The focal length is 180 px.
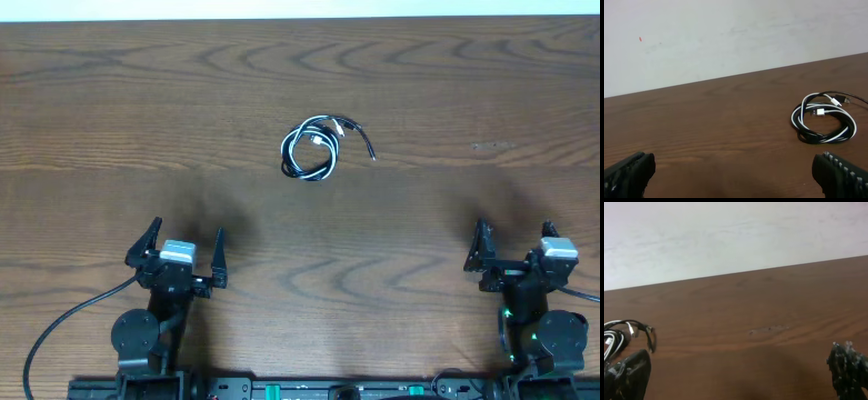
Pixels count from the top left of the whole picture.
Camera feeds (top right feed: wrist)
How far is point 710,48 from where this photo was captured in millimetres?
570

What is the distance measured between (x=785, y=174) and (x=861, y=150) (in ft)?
0.443

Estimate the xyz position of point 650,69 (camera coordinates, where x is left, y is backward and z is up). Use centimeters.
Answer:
(27.8, -57.7, 9.7)

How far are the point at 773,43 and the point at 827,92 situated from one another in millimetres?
250

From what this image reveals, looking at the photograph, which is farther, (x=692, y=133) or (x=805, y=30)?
(x=805, y=30)

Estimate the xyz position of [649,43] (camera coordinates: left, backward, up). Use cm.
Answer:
(26.2, -53.9, 17.0)

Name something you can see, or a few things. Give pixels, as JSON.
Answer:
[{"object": "cables", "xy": [823, 116]}]

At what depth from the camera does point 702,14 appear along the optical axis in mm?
519

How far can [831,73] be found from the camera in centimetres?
54.1

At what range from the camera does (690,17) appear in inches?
20.41

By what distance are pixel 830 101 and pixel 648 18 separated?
536mm

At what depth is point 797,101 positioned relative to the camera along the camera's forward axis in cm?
43.9

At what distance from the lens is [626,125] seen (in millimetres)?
444

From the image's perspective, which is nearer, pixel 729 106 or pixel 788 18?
pixel 729 106

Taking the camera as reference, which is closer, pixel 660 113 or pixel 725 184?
pixel 725 184

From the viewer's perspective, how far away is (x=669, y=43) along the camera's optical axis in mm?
547

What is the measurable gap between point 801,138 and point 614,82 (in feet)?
1.944

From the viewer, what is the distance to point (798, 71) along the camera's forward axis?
1.936 ft
